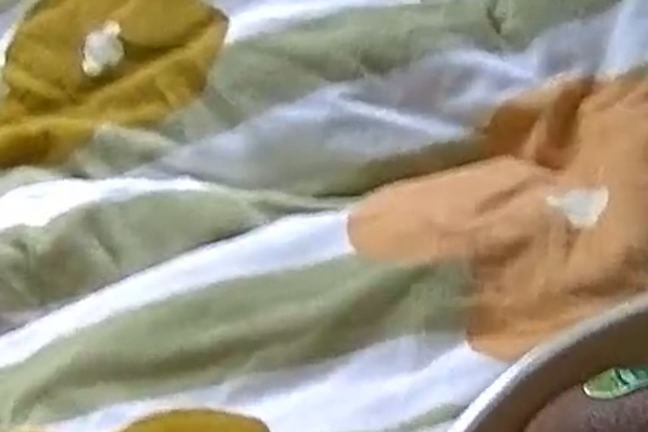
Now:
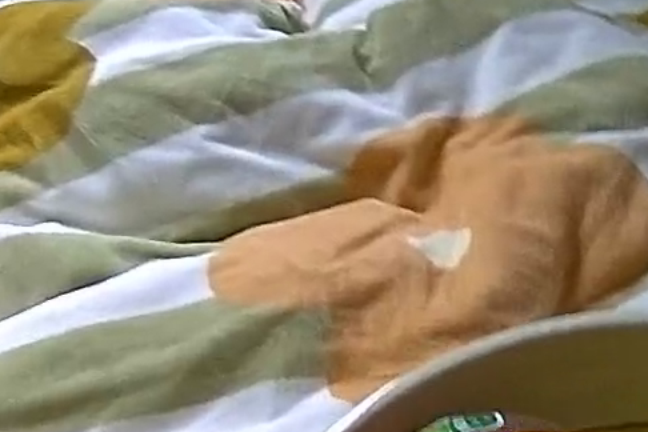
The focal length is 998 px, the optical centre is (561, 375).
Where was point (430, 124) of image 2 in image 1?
[565, 85]
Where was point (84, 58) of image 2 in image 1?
[217, 18]
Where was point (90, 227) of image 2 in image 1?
[227, 183]
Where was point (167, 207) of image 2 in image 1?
[305, 164]
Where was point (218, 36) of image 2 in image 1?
out of view
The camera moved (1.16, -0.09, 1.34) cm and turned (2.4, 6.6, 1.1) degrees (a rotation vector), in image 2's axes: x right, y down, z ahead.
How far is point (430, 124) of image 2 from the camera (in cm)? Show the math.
In image 1: (565, 85)
Lens distortion: too large to triangulate
Depth ~ 68.5 cm
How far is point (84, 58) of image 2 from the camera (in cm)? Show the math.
In image 1: (217, 18)
Lens distortion: too large to triangulate
Depth ~ 69.7 cm
